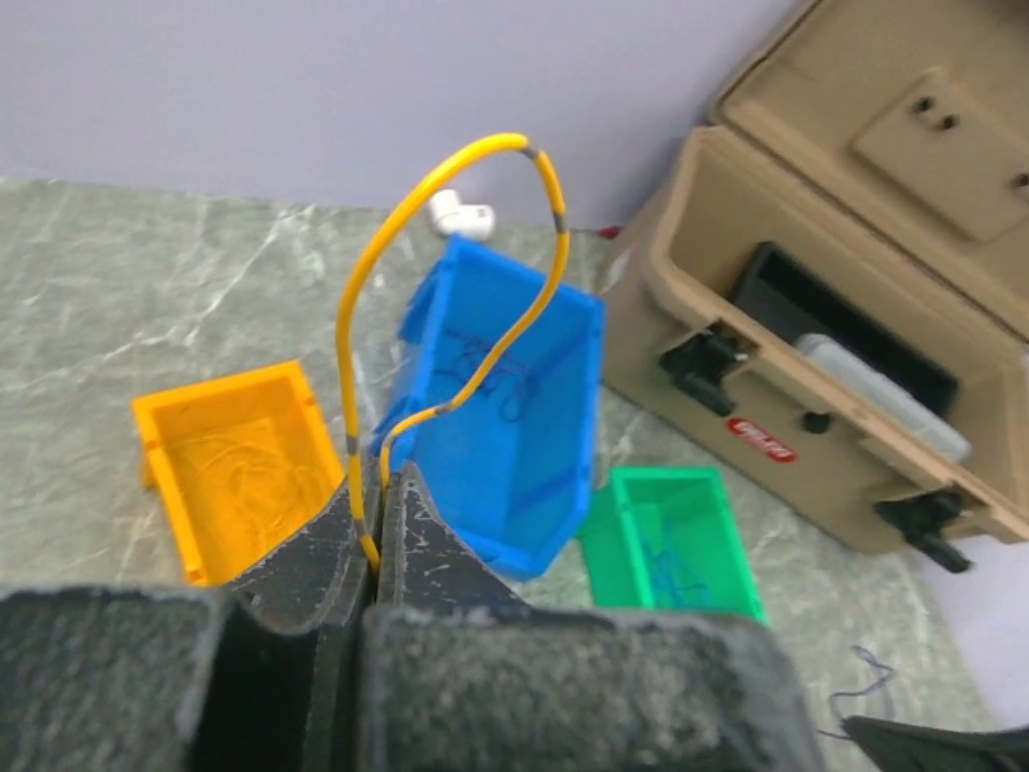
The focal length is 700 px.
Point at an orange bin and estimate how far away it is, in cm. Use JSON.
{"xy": [243, 473], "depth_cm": 53.6}
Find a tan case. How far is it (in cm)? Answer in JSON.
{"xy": [896, 153], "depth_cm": 66.6}
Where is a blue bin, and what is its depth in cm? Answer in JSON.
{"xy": [504, 454], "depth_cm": 63.5}
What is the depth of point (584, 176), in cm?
75.4
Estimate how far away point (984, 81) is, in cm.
60.6
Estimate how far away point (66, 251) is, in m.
0.564
